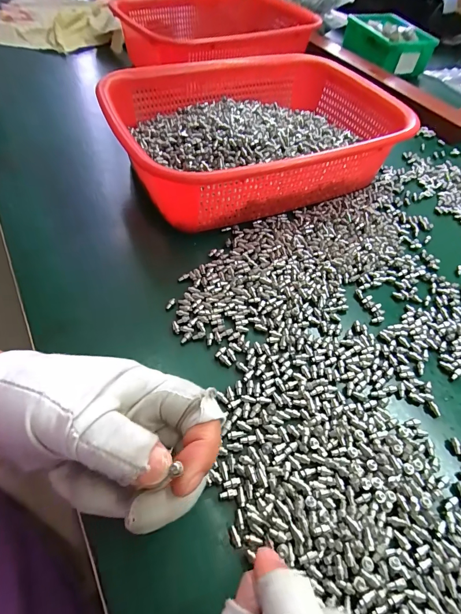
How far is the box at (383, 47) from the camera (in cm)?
60.5
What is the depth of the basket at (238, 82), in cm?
36.3
